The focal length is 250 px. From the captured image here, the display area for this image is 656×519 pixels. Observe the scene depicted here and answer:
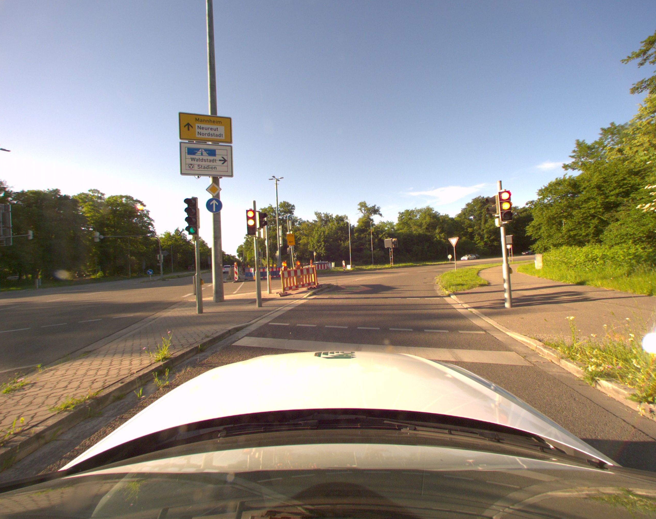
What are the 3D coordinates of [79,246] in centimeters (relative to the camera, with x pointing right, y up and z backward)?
(-4946, 263, -5027)

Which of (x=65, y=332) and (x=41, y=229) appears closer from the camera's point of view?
(x=65, y=332)

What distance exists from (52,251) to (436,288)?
209ft

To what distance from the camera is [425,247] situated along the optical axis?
231ft

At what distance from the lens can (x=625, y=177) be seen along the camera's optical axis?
1941 cm

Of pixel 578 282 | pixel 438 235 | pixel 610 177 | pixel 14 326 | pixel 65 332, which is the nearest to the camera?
pixel 65 332

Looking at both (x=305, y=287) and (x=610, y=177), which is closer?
(x=305, y=287)

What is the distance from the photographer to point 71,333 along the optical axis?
6099mm

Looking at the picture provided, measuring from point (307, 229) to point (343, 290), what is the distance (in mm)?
51582

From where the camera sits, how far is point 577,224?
19904 mm

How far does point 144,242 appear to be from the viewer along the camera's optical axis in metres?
68.6

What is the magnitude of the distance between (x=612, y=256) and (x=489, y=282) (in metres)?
5.14

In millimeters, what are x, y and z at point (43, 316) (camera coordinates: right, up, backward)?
(-9454, -1866, -8436)

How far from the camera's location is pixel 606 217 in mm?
18672

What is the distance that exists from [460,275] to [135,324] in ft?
55.0

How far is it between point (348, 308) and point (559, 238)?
906 inches

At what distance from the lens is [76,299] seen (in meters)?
13.5

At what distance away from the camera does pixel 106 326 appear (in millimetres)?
6625

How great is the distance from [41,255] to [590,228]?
226 feet

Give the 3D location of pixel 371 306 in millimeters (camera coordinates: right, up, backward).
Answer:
(1375, -1456, -7887)

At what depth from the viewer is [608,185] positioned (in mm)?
19076

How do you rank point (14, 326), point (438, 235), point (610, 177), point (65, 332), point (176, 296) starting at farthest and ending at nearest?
point (438, 235) > point (610, 177) > point (176, 296) > point (14, 326) > point (65, 332)

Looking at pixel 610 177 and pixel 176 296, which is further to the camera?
pixel 610 177
